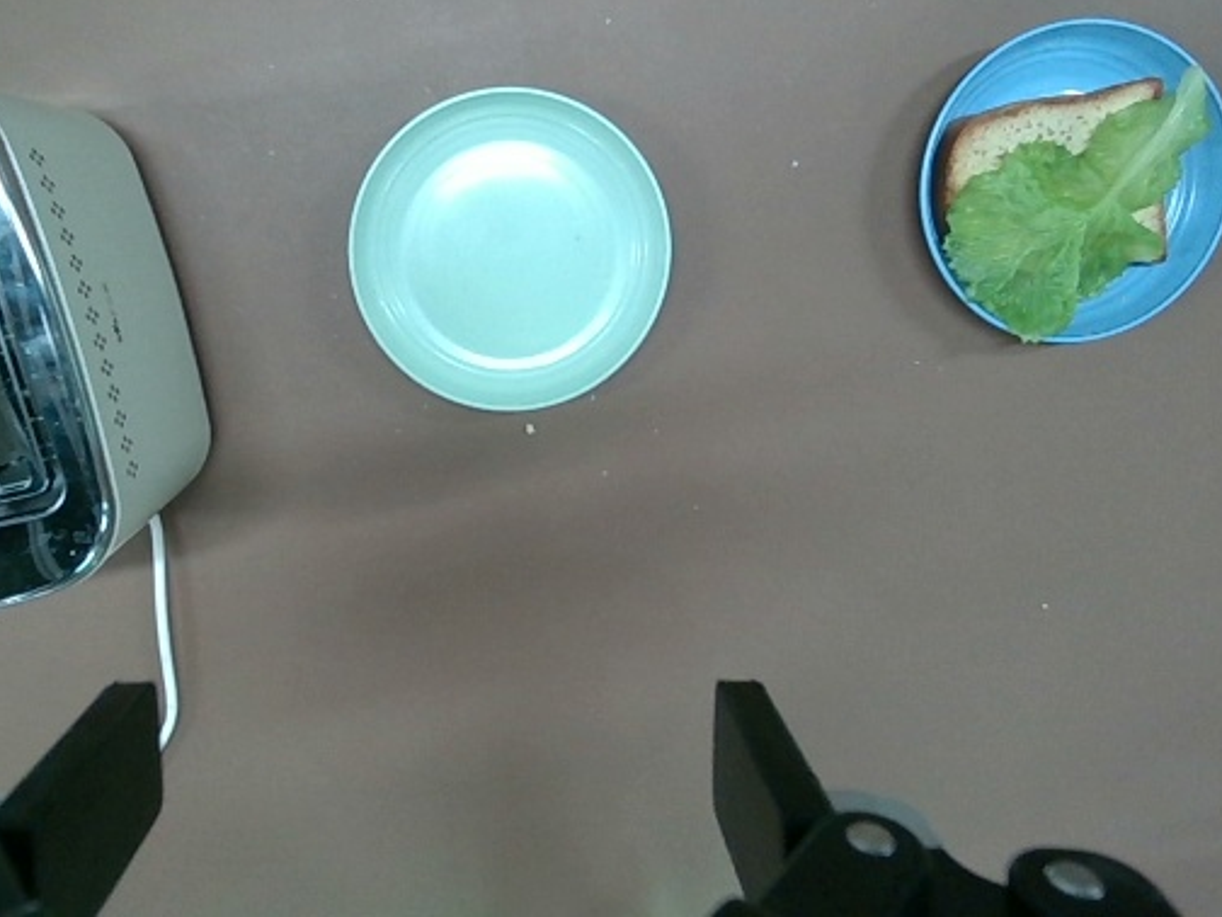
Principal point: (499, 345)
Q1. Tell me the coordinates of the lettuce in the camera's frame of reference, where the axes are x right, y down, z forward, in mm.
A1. (328, -65, 563)

